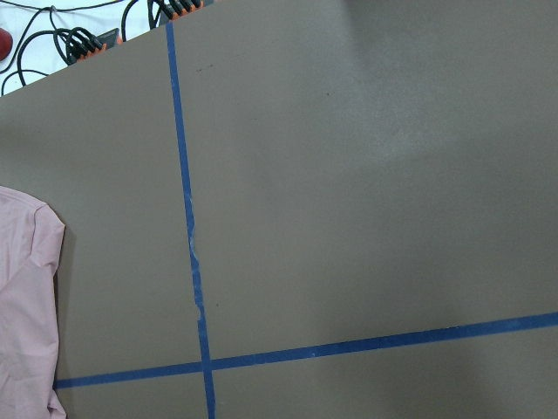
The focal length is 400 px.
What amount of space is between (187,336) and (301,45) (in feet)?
1.077

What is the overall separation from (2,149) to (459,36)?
591 millimetres

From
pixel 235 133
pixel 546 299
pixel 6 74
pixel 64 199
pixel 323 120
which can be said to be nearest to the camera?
pixel 546 299

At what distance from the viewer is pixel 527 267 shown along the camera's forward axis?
1.071 feet

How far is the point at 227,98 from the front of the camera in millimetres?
450

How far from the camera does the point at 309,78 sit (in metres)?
0.420

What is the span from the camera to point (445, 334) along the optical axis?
1.110ft

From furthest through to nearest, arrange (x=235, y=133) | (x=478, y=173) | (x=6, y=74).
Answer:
(x=6, y=74) > (x=235, y=133) > (x=478, y=173)

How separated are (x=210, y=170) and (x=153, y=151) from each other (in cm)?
8.3

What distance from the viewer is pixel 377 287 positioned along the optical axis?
1.190 ft

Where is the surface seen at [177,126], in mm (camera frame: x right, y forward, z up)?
(-119, 466, 95)

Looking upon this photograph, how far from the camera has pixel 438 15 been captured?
386 millimetres

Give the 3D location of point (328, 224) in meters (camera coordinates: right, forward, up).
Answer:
(0.046, 0.387, -0.016)

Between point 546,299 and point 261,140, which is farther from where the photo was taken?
point 261,140

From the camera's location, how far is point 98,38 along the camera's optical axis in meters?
0.630

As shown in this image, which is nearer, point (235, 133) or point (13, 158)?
point (235, 133)

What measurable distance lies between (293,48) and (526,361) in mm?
362

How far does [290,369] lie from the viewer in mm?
377

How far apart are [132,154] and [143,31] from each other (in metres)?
0.264

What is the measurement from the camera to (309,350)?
0.374 meters

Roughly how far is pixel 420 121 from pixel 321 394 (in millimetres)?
266

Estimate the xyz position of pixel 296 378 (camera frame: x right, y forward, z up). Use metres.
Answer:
(0.015, 0.373, -0.158)

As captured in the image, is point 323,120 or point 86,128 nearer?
point 323,120
